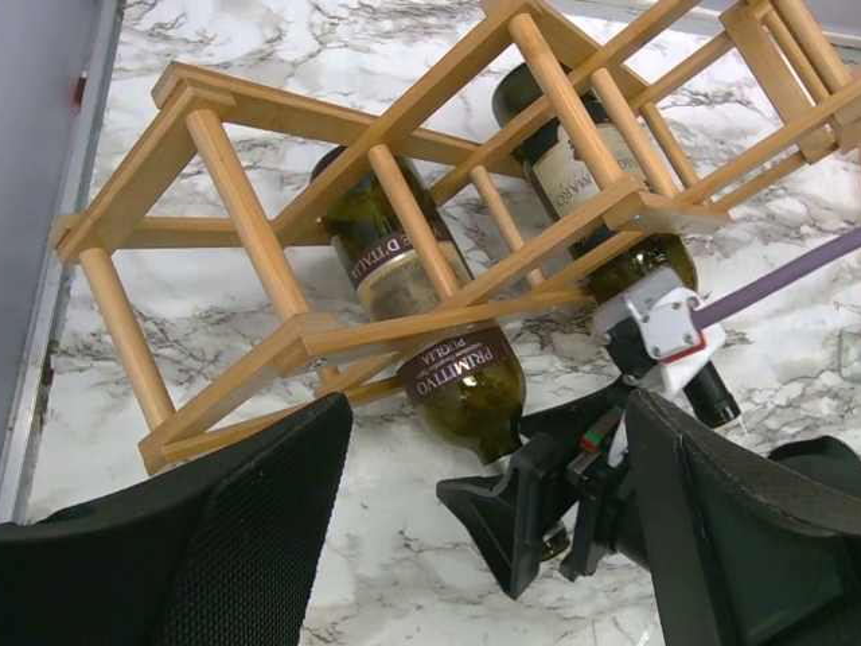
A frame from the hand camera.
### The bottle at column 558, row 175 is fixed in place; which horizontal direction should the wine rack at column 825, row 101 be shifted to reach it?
left

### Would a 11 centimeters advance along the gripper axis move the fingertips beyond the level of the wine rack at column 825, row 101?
no

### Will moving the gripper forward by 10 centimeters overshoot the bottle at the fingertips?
no

